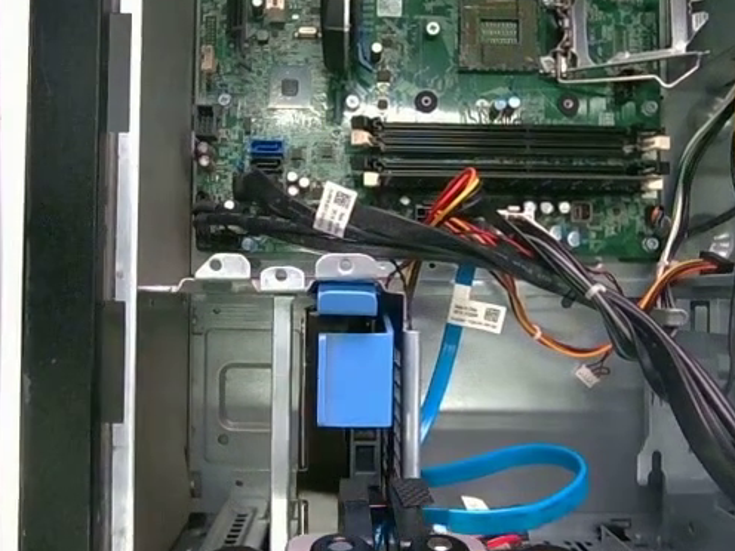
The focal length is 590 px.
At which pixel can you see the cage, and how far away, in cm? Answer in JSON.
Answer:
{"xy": [242, 409], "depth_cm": 31.3}

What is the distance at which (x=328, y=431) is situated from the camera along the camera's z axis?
0.547ft

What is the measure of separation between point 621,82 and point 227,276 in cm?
25.2

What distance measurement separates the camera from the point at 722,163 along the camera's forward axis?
1.068 feet

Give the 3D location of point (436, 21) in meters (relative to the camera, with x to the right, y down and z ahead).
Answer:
(0.036, -0.134, 0.312)

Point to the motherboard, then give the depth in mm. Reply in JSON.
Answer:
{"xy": [464, 65], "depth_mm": 311}

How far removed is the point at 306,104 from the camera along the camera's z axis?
0.306m

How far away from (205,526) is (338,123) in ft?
0.725

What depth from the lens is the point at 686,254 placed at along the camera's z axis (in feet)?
1.060

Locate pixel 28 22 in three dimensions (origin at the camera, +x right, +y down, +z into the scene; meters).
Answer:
(-0.087, -0.065, 0.146)

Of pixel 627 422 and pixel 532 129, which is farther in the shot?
pixel 627 422

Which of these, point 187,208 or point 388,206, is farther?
point 388,206

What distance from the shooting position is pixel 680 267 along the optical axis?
0.288 meters

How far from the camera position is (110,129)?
150 millimetres

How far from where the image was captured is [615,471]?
325 millimetres

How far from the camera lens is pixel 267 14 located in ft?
0.980

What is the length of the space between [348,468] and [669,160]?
0.256 meters

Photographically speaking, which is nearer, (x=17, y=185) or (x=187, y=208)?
(x=187, y=208)

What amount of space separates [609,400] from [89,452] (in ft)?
0.899
